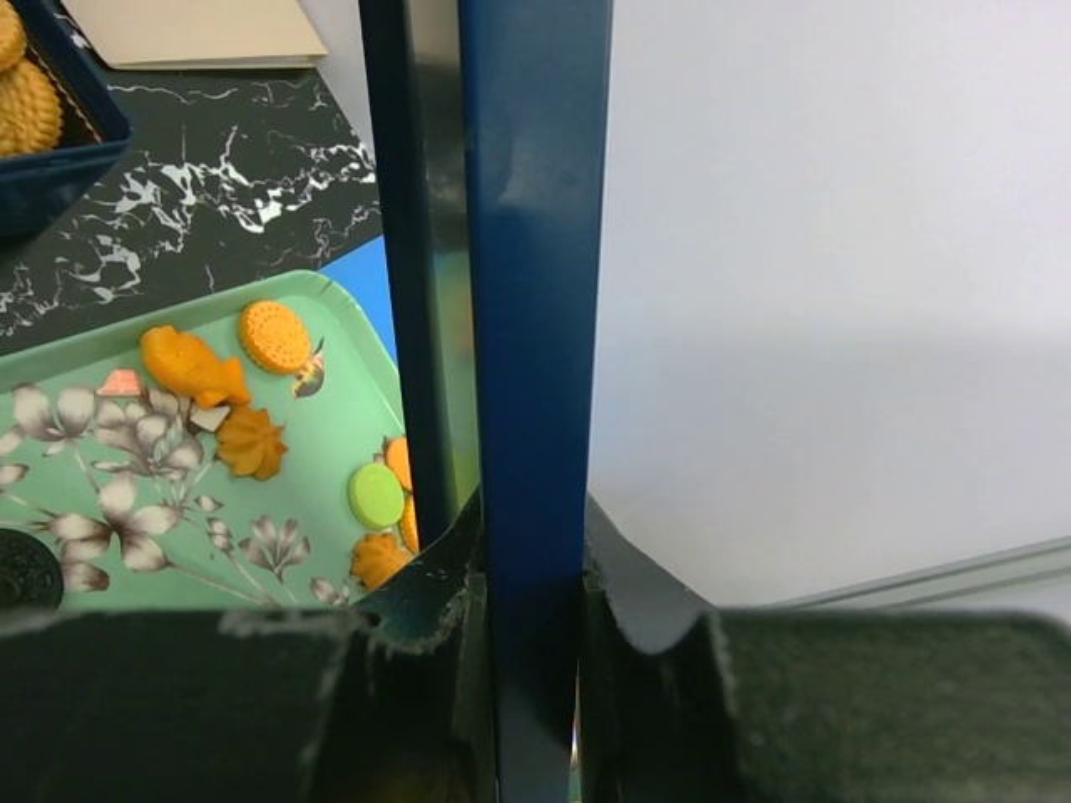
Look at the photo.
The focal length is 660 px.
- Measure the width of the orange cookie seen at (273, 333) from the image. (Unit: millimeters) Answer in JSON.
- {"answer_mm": 47}
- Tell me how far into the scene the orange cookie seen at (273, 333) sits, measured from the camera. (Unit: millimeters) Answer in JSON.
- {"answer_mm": 402}
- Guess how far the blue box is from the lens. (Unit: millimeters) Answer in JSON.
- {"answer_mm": 270}
